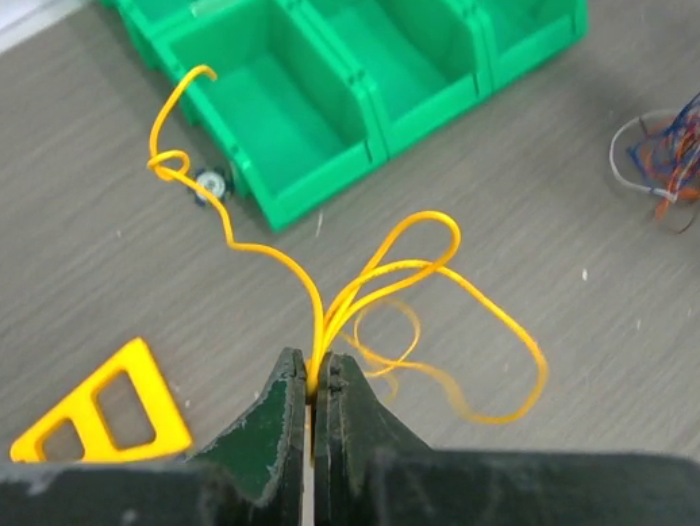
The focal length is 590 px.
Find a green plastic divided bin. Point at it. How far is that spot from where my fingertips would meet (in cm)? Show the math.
Where the fingertips would meet: at (318, 361), depth ~ 14.9 cm
Green plastic divided bin: at (285, 108), depth ~ 55.3 cm
Ahead = object depth - fingertip depth = 55.3 - 14.9 = 40.4 cm
Right of the fingertips ~ -4.0 cm
Down from the fingertips ~ -18.9 cm
Distance = sqrt(ahead**2 + right**2 + down**2) = sqrt(40.4**2 + (-4.0)**2 + (-18.9)**2) = 44.8 cm
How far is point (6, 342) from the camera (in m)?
0.483
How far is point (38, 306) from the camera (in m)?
0.492
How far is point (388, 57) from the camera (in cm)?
57.6
